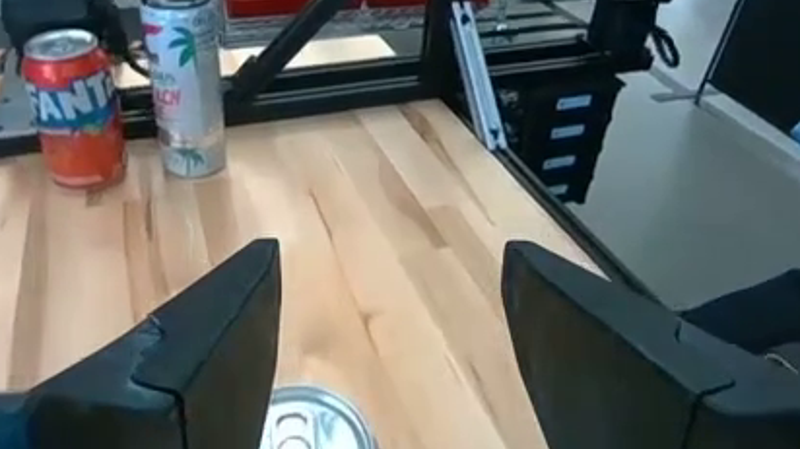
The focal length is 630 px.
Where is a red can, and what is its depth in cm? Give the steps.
Pixel: (66, 65)
Endpoints: (57, 32), (95, 187)
Size in the image = sqrt((95 - 57)**2 + (187 - 32)**2) = 160 px
True size ~ 12.6 cm
Distance from the camera = focal length * true size / size in the image = 630 * 12.6 / 160 = 49.6 cm
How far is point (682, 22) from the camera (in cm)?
297.9
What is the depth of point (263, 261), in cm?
9.4
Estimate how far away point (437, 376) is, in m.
0.38
